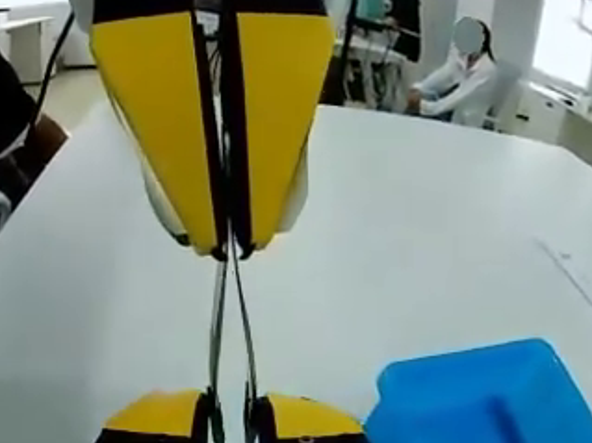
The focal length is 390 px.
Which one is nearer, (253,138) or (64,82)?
(253,138)

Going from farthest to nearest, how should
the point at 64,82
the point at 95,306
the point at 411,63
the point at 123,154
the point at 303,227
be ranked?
the point at 64,82
the point at 411,63
the point at 123,154
the point at 303,227
the point at 95,306

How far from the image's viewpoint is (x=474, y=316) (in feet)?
0.94

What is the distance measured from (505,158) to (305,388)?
25.69 inches

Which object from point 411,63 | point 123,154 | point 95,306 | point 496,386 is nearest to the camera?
point 496,386

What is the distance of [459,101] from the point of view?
1.90m

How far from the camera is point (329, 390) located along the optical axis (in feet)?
0.70

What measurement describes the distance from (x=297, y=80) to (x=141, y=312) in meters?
0.21

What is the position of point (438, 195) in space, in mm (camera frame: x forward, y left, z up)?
(470, -180, 32)

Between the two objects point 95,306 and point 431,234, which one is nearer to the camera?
point 95,306

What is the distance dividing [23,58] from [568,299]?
4.43 m

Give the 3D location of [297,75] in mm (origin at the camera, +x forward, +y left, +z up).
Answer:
(71, -1, 28)

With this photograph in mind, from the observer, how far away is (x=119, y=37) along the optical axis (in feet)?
0.21

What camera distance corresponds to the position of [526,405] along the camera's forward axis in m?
0.19

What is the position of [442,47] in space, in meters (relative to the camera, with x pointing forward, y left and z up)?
(4.172, -1.825, 2.057)

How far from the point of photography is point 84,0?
7.0 centimetres

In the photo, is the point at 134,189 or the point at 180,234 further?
the point at 134,189

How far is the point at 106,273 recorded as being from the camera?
0.26 m

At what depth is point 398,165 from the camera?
1.732 ft

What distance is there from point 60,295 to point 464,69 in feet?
7.41

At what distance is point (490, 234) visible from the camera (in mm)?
407

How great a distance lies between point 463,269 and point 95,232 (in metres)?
0.33

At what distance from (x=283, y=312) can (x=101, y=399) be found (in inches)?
5.16
